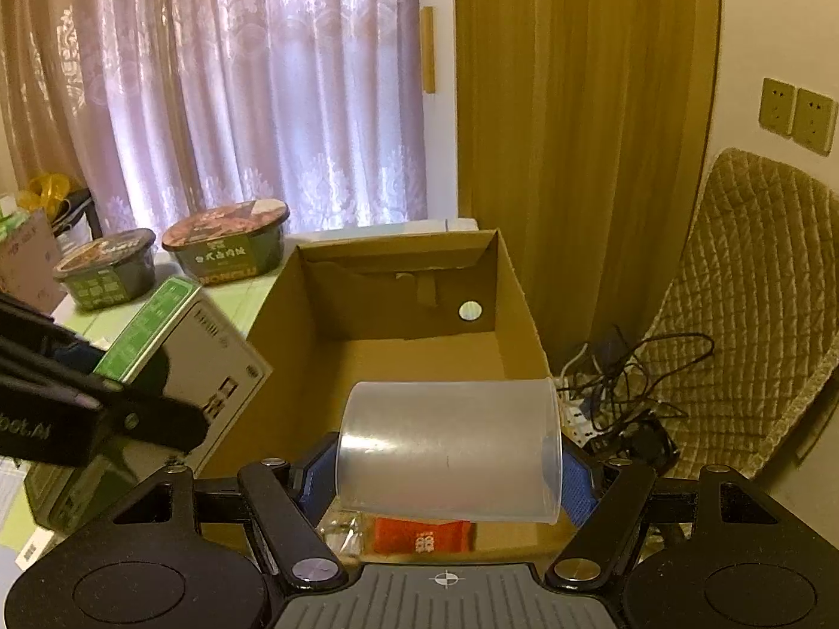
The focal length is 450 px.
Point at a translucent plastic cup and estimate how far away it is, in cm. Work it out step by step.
Location: (449, 451)
Edges: (338, 450), (561, 450)
Apparent size = 561 - 338 = 223 px
Real size ≈ 6.4 cm
Distance from the camera = focal length × real size / apparent size = 450 × 6.4 / 223 = 12.9 cm
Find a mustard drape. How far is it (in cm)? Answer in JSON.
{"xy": [579, 99], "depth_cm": 67.4}
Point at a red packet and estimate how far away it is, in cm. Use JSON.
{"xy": [423, 535], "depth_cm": 30.5}
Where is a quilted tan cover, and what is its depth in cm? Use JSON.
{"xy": [769, 302], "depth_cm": 55.3}
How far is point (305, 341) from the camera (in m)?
0.463
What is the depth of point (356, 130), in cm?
144.8
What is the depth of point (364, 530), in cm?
31.8
